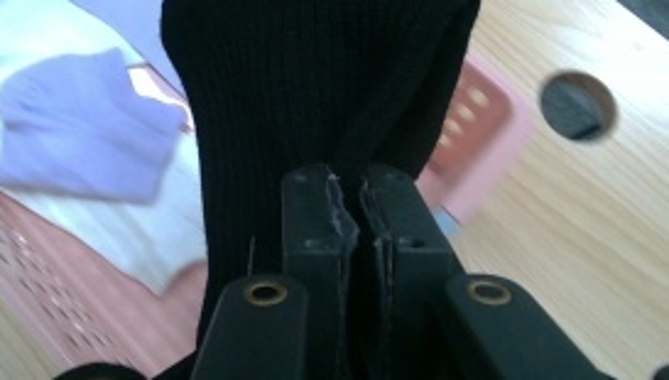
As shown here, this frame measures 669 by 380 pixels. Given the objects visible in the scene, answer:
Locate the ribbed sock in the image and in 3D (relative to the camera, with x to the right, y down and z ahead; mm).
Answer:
(317, 77), at (-4, -23, 109)

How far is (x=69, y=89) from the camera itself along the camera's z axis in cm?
28.6

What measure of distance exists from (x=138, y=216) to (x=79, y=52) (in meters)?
0.108

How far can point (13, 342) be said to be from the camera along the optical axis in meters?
0.260

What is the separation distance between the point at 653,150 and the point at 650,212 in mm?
40

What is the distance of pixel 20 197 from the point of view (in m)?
0.271

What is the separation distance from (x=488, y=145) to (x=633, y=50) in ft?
0.614

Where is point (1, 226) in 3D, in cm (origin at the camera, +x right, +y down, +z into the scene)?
(-16.1, 1.8, 24.6)

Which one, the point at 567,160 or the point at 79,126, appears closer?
the point at 79,126

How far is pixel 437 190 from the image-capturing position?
0.307m

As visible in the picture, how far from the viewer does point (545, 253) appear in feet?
1.013

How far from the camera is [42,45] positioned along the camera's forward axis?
0.300 m

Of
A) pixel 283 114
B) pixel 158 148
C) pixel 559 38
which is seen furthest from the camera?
pixel 559 38

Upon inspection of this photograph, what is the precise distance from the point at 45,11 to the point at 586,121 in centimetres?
34.1

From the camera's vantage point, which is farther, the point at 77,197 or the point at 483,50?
the point at 483,50

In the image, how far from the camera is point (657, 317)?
306mm

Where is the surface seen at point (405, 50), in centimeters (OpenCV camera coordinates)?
(1.4, -2.8, 10.9)

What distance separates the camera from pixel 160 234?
27.8 centimetres
